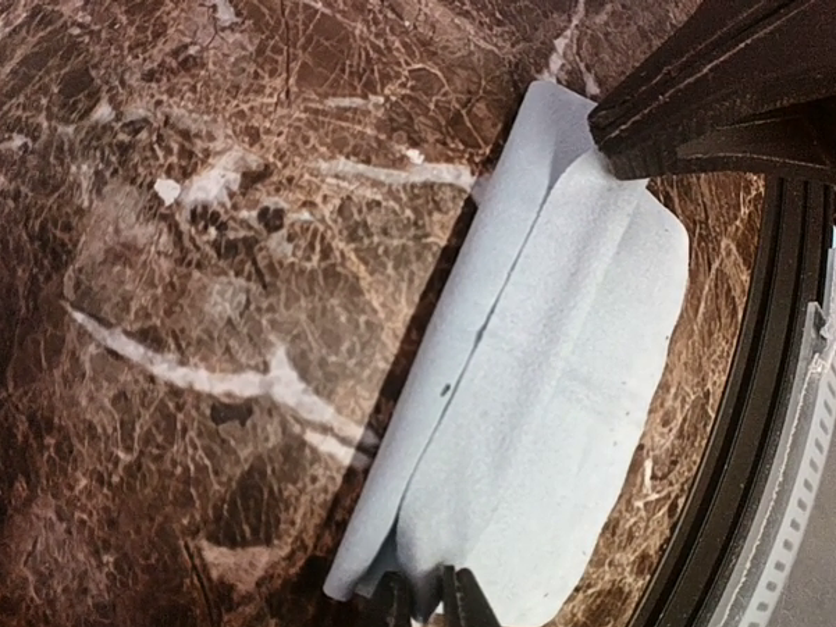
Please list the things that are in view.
The view contains a pale folded cloth, a brown marbled surface, dark gripper fingers, and a curved dark edge beside a grey area at the right.
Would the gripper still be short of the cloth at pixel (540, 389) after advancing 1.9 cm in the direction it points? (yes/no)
Yes.
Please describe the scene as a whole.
A pale, bluish-white piece of material with a fold along its left side lies on a brown surface with lighter, marble-like veins. Dark gripper parts reach in from the upper right and the bottom of the image. A curved dark border and a grey area with a row of small marks appear at the right.
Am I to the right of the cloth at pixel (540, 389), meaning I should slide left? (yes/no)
No.
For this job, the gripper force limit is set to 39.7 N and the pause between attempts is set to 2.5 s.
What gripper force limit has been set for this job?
The gripper force limit has been set to 39.7 N.
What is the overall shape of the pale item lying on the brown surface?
Elongated, with rounded corners
